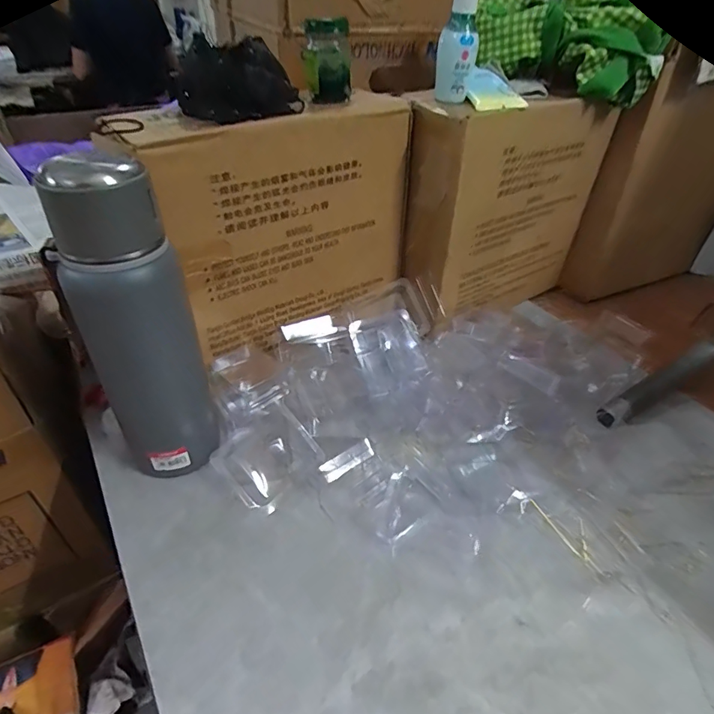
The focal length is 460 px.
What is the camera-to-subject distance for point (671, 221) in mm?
713

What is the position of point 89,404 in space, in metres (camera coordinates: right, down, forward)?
(-0.293, 0.052, 0.509)

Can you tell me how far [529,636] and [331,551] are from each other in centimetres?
16.0

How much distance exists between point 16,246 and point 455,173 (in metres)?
0.424

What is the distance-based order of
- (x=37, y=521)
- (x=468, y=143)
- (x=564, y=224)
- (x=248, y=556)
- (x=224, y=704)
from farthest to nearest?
(x=564, y=224), (x=37, y=521), (x=468, y=143), (x=248, y=556), (x=224, y=704)

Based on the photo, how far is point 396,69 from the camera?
659mm

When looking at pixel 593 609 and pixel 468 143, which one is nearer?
pixel 593 609

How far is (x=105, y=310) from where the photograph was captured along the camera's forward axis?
1.135 ft

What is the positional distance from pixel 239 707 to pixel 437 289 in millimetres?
436

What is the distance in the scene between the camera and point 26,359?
574mm

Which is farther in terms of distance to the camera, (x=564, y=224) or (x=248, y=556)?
(x=564, y=224)

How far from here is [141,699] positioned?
1.710ft

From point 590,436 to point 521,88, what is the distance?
0.395 m

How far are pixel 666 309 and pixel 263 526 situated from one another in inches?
27.18

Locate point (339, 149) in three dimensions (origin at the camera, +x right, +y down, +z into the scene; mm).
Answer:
(-17, -204, 456)

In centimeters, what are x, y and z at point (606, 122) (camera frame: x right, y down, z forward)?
(31.1, -29.2, 57.8)

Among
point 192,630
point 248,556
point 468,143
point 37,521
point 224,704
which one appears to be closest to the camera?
point 224,704

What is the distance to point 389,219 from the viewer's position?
1.750ft

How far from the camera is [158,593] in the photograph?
14.10 inches

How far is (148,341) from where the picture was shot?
0.392m

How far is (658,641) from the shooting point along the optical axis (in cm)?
34.2

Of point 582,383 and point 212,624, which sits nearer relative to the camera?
point 212,624

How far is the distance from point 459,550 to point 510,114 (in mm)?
419
